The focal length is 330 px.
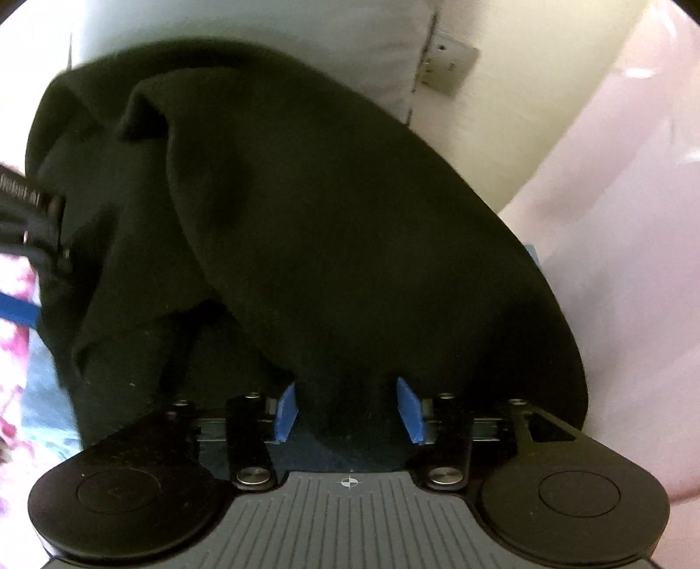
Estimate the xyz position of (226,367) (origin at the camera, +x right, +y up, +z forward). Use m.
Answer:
(-0.069, -0.035, 0.169)

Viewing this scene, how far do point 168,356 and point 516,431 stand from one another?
0.168 meters

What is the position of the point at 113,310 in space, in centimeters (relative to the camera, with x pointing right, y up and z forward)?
(-13.6, -0.4, 15.0)

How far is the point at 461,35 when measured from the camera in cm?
29.0

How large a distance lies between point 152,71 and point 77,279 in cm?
16.1

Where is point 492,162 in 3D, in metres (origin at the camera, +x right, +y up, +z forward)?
(0.212, 0.212, 0.420)

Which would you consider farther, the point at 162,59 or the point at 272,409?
the point at 162,59

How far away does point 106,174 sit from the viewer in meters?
0.167

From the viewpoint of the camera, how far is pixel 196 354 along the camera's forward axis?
6.63 inches

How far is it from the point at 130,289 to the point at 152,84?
0.405 feet

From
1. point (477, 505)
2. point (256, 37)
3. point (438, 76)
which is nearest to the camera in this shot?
point (477, 505)

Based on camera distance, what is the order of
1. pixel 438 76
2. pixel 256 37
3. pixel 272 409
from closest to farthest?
pixel 272 409, pixel 256 37, pixel 438 76

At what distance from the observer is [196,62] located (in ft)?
0.542

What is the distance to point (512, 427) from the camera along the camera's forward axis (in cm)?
7.4

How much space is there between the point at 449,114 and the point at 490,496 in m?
0.467

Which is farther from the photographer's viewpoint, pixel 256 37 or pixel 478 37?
pixel 478 37

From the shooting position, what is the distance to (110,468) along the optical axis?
49mm

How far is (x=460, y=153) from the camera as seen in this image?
1.407 feet

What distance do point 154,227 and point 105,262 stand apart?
0.041m

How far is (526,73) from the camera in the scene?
29.9 centimetres

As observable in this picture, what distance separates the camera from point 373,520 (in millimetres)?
47

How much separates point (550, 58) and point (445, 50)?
14.3 centimetres
